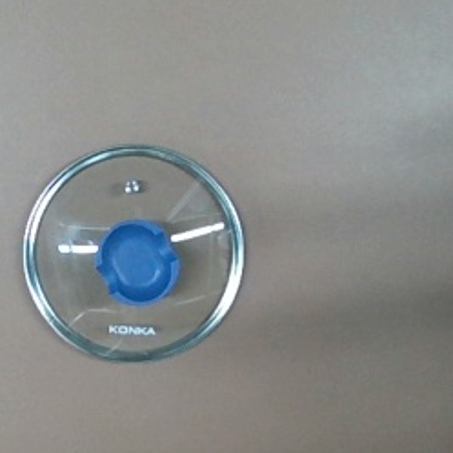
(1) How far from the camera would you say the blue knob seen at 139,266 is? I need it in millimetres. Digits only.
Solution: 502
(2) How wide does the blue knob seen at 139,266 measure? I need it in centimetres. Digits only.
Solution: 5.3
